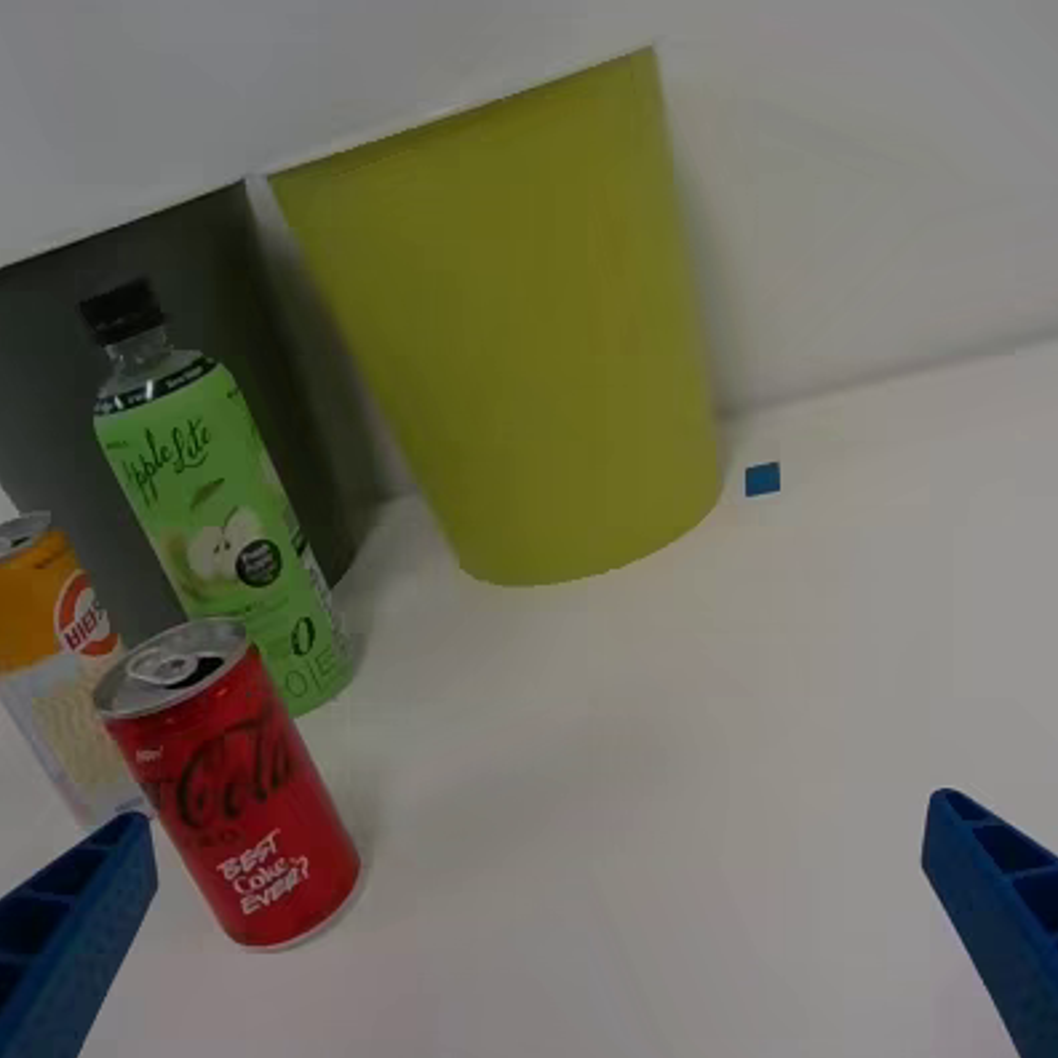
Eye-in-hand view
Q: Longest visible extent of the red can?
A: about 11.0 cm
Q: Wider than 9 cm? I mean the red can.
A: no
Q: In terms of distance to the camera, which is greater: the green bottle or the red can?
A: the green bottle
